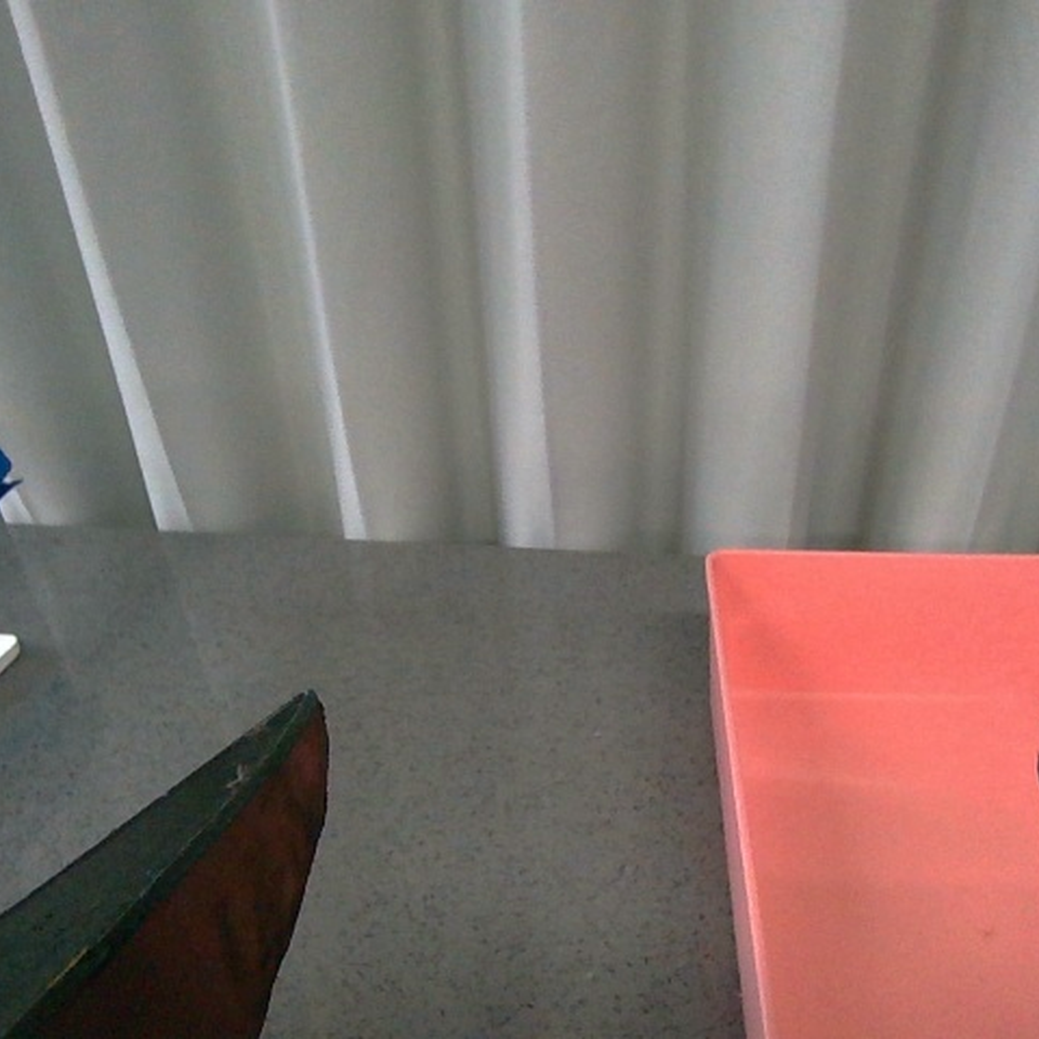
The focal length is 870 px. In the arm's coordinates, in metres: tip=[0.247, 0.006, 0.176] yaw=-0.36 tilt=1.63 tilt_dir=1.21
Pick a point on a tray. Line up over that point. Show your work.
Tray: pixel (908, 899)
Where the gripper would land: below the image
Gap right in the image ~ 0.134 m
Gap up in the image ~ 0.216 m
Image right, in the arm's axes = (cos(yaw), sin(yaw)) = (cos(-0.36), sin(-0.36)) = (0.936, -0.352)
Image up, in the arm's axes = (-sin(yaw), cos(yaw)) = (0.352, 0.936)
Move = gap right * image right + gap up * image up = 0.134 * (0.936, -0.352) + 0.216 * (0.352, 0.936) = (0.201, 0.155) m
New position = tip + move = (0.247, 0.006) + (0.201, 0.155) = (0.448, 0.161) m
Length of the move = sqrt(0.201**2 + 0.155**2) = 0.254 m
Lined up before moving (within 0.02 m)? 0.254 >= 0.02, so no
